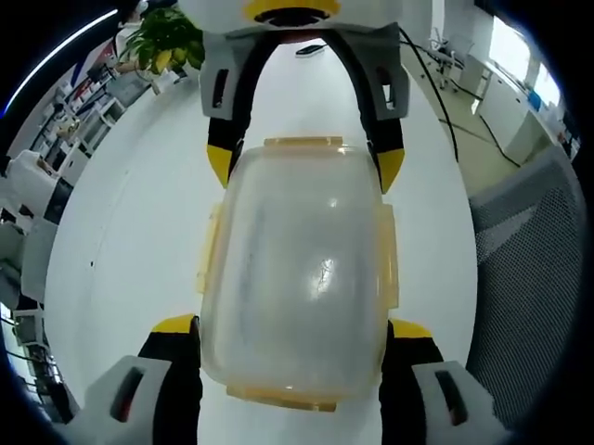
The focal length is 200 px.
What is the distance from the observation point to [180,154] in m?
0.277

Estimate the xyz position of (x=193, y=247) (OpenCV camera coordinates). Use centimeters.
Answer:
(-11.5, 2.2, 20.2)

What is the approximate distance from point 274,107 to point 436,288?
0.347m

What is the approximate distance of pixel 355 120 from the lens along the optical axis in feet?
0.816

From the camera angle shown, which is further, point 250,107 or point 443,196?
point 443,196

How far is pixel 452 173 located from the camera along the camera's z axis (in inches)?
7.66

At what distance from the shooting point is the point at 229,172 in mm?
138

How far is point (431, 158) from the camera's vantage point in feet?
0.682

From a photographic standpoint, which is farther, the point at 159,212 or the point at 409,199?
the point at 159,212

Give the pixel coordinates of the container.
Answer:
[297,269]

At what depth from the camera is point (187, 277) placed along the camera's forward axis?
189 millimetres

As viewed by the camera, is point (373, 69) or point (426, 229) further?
point (426, 229)

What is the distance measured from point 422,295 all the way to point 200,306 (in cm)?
21.9

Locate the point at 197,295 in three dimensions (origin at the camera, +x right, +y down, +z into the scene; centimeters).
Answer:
(-10.2, 6.9, 18.0)

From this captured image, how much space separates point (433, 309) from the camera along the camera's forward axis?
0.142 metres

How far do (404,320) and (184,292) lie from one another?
0.734 ft

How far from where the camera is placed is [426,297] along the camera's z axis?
148mm

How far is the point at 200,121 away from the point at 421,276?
425 mm
